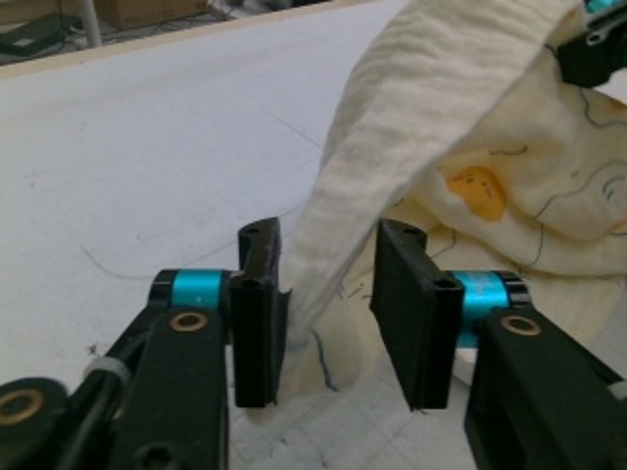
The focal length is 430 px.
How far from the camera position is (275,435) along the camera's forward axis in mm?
137

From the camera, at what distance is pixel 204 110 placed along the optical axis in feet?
0.926

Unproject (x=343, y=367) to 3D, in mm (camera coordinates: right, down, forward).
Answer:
(11, 48, 154)

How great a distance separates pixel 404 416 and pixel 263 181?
0.139 metres

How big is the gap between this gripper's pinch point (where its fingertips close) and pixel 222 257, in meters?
0.088

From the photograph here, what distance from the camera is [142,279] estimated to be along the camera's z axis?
0.577 ft

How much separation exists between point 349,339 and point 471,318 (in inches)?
3.58

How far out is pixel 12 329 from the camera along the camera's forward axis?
15.2cm

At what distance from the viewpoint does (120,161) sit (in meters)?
0.232

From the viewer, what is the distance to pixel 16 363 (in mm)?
143

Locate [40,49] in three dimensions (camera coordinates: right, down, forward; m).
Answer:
(-1.194, -0.810, 1.770)

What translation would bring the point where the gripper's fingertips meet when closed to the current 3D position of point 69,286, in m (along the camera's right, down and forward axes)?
(-0.103, 0.014, 0.055)

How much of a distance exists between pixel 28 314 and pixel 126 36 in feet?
7.393

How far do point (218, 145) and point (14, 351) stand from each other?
153mm

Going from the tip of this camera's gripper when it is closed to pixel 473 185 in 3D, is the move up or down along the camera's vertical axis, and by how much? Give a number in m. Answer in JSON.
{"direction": "up", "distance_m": 0.029}

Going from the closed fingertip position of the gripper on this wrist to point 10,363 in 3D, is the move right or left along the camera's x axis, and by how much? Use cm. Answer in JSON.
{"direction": "left", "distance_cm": 10.9}

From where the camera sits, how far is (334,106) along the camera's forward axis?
305mm

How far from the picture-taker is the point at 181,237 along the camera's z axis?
0.196 m

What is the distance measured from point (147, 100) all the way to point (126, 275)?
0.157 meters

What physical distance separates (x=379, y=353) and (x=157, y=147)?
0.567ft

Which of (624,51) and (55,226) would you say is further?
(55,226)

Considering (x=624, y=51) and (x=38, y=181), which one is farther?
(x=38, y=181)

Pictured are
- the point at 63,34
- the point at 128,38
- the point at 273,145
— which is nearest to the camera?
the point at 273,145

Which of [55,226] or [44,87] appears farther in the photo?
[44,87]

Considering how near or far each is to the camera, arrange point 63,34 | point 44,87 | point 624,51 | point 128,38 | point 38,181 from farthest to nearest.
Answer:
1. point 128,38
2. point 63,34
3. point 44,87
4. point 38,181
5. point 624,51

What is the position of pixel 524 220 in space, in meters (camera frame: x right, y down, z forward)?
(0.092, -0.006, 0.192)

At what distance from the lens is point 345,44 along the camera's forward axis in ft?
1.300
